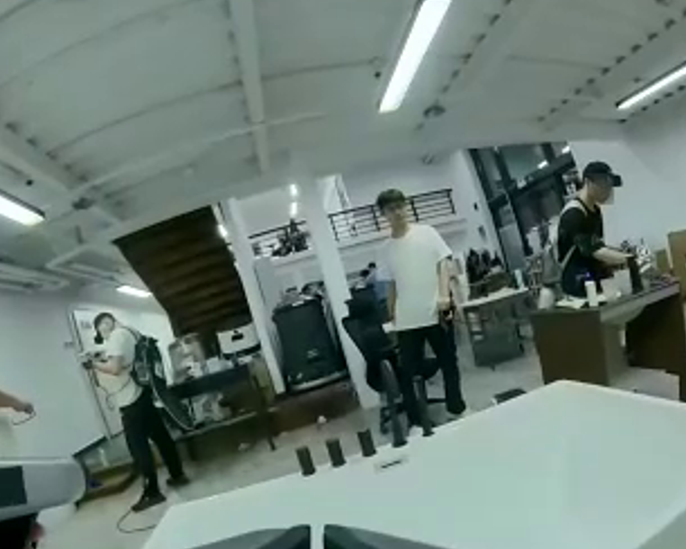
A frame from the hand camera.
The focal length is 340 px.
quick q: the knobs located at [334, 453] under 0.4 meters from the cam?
no
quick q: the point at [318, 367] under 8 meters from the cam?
yes
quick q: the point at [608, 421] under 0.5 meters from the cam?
no
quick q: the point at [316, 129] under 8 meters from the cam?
yes
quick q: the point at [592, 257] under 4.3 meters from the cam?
yes
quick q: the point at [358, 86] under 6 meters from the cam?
yes
